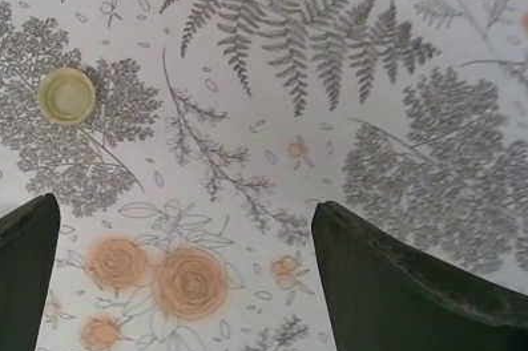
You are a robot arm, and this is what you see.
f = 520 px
How far are the pincers' tips from the pale yellow-green bottle cap (centimeters)? Roughly is fine.
Right now, the pale yellow-green bottle cap is 16 cm from the gripper tips.
